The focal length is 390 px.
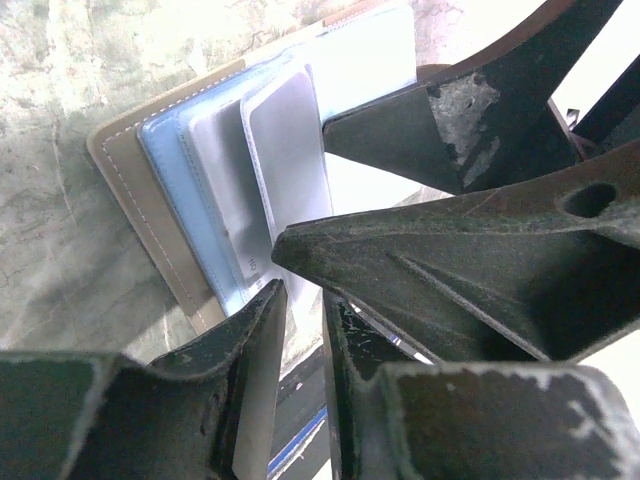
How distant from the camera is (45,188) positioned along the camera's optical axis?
103mm

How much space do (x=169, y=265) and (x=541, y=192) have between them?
0.385ft

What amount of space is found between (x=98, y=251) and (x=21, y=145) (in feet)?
0.117

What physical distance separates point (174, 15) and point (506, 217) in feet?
0.353

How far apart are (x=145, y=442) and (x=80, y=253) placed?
0.094 m

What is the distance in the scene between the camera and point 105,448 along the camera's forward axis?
3.3cm

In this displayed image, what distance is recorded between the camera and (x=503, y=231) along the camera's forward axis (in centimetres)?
8.9

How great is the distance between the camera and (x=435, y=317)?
11.6 cm

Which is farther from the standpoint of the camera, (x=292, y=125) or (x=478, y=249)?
(x=292, y=125)

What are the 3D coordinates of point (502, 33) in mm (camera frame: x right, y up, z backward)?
(141, 161, -298)

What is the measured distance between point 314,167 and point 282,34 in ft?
0.166

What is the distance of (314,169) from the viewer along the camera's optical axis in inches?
6.26

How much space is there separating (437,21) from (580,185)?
0.184 m

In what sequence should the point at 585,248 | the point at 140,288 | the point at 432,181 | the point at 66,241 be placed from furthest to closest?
the point at 432,181 > the point at 140,288 > the point at 66,241 > the point at 585,248

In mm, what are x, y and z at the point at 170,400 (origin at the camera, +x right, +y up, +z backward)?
(-17, -18, -45)

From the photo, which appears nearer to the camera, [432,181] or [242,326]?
[242,326]

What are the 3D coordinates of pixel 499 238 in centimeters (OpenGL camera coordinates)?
(4.4, 0.1, -9.5)

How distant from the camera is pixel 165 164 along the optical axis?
0.374 ft

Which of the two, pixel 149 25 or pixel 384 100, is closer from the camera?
pixel 149 25

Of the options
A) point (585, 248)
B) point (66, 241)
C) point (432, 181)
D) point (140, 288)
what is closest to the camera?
point (585, 248)

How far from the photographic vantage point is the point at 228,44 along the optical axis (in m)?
0.130

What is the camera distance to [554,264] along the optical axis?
0.314ft

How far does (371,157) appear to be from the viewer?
166mm
